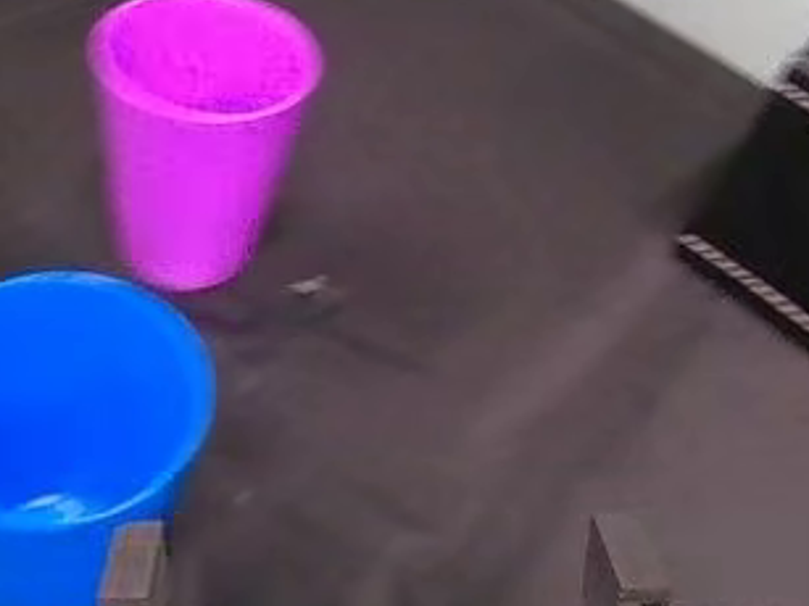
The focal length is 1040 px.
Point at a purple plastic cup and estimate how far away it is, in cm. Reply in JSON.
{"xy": [209, 75], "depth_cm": 34.3}
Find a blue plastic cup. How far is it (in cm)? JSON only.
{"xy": [46, 409], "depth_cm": 26.2}
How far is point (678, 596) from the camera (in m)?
0.299
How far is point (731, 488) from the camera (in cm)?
33.0
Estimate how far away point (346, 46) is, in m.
0.463
